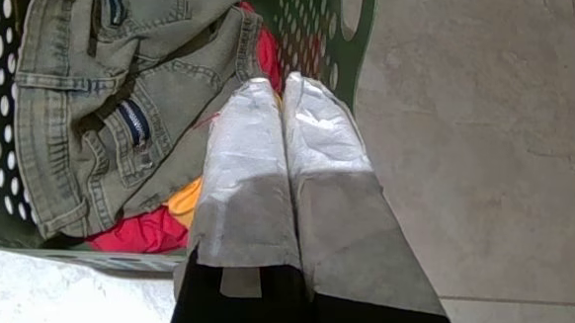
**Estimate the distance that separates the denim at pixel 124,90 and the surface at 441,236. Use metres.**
approx. 0.367 m

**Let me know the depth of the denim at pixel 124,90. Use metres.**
approx. 0.572 m

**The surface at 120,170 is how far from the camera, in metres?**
approx. 0.572 m

